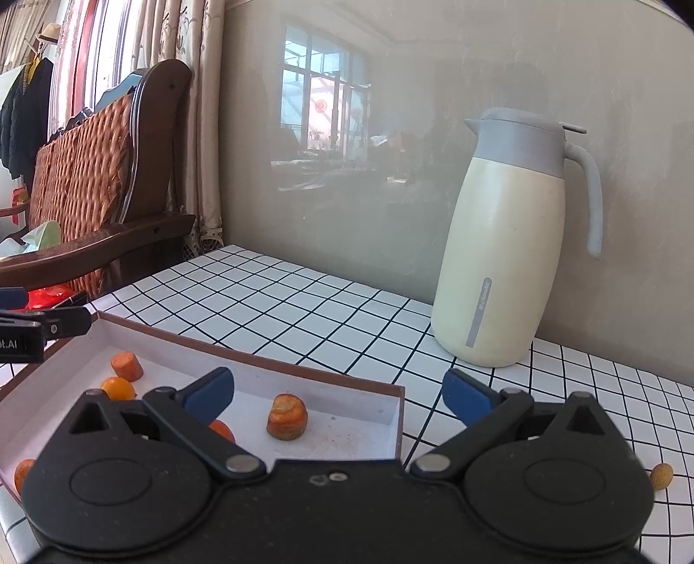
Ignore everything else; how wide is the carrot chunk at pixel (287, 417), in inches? Approximately 1.2 in.
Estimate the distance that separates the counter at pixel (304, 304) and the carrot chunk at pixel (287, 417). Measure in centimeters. That's roughly 22.3 cm.
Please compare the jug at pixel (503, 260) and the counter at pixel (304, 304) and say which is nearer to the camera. The jug, I think.
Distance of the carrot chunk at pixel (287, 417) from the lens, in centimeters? Around 23.0 cm.
